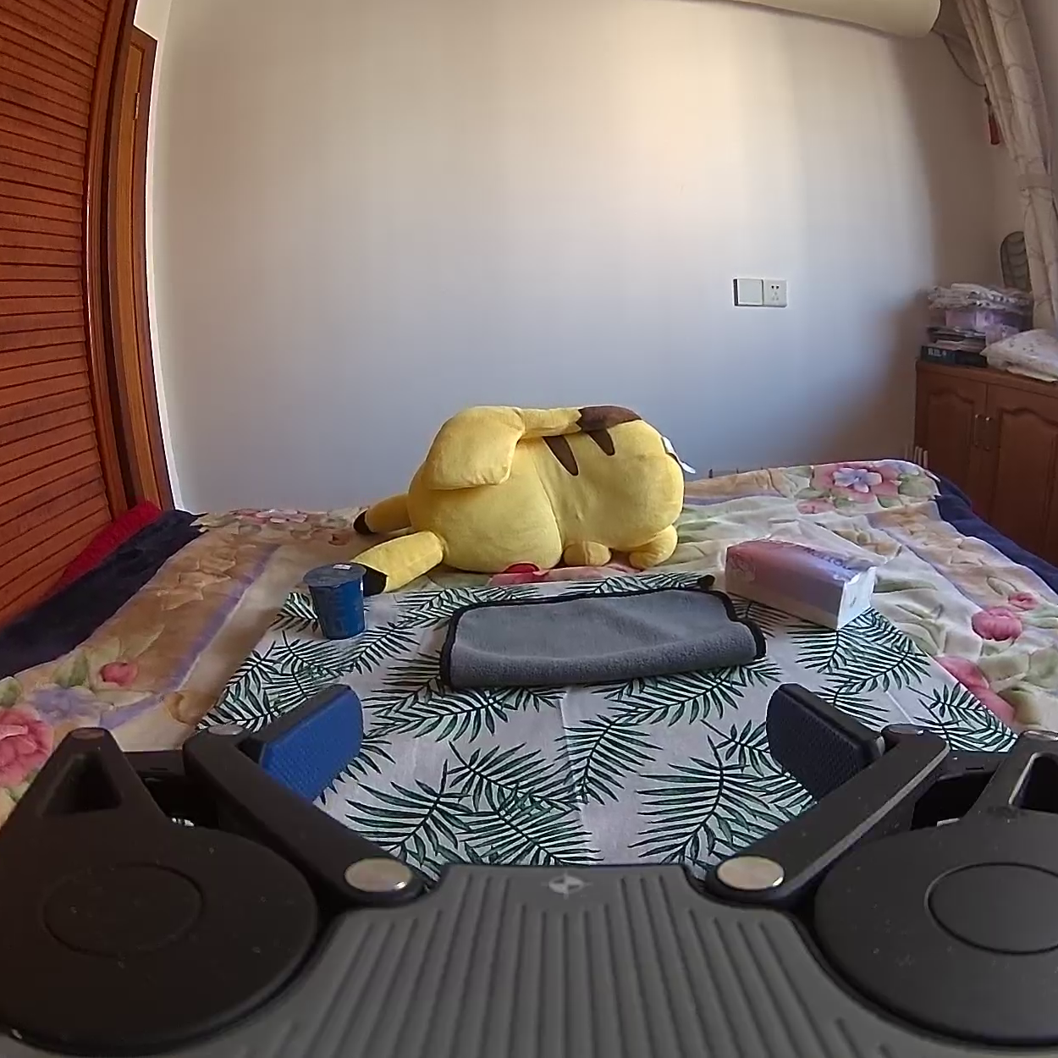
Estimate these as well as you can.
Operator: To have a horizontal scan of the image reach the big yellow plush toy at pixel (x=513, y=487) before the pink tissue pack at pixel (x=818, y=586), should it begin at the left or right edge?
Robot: Left.
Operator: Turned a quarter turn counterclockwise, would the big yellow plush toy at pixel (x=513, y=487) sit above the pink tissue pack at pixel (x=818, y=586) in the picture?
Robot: No.
